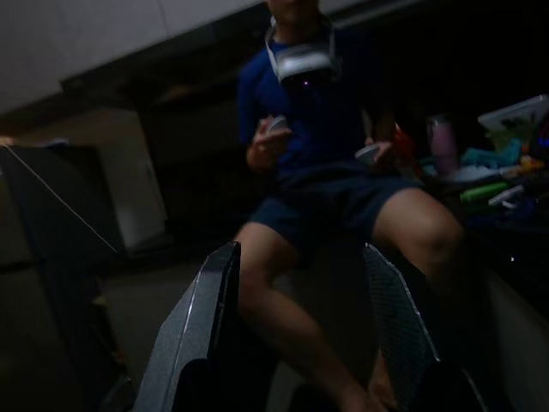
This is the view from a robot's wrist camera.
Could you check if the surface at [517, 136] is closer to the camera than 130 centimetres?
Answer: Yes
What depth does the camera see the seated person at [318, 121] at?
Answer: 98.1 centimetres
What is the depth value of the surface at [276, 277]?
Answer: 83.6 centimetres
